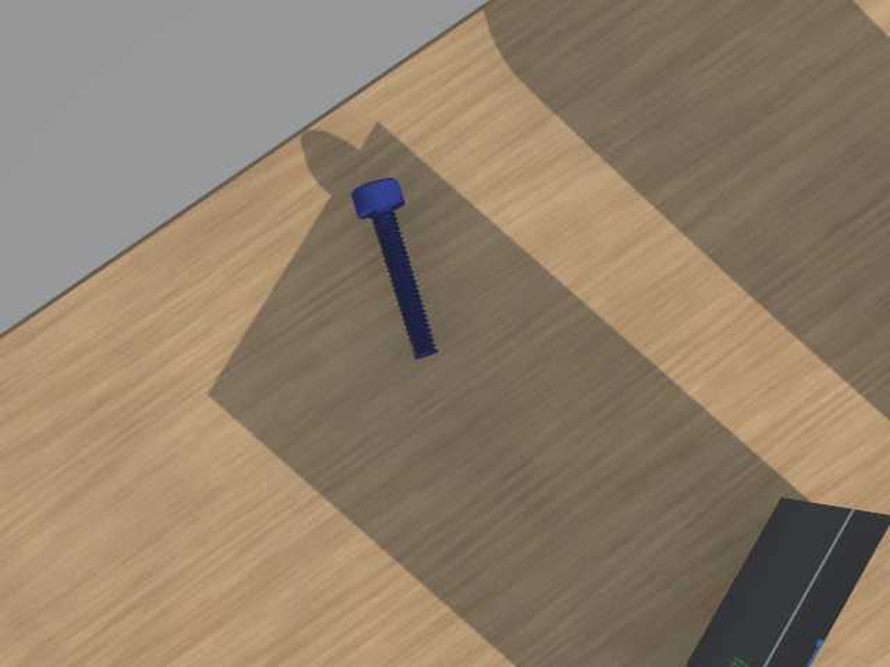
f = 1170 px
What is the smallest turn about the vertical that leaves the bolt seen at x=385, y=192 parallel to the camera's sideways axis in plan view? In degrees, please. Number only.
73

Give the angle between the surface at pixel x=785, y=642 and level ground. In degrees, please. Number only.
90

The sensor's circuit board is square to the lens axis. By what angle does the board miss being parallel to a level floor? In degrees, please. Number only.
5

